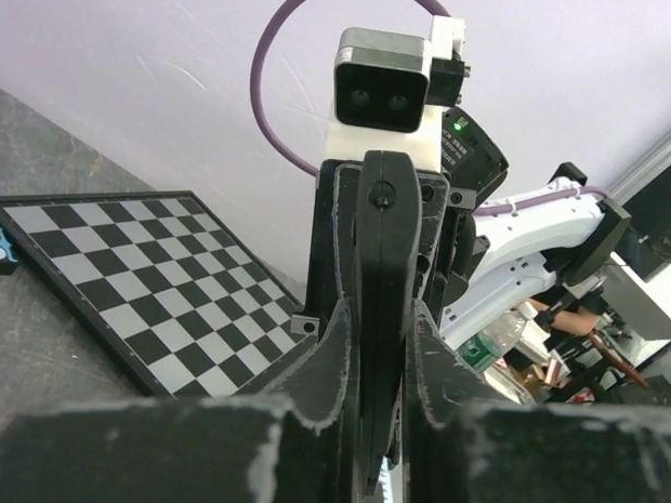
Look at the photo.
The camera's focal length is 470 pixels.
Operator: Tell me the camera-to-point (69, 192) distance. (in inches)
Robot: 24.2
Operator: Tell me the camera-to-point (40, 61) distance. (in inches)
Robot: 27.6
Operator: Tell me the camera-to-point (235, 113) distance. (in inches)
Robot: 28.8
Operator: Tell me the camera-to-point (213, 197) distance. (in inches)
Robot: 31.2
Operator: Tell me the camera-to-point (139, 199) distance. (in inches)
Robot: 26.1
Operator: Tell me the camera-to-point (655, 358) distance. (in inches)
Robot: 152.8
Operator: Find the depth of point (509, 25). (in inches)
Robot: 26.3
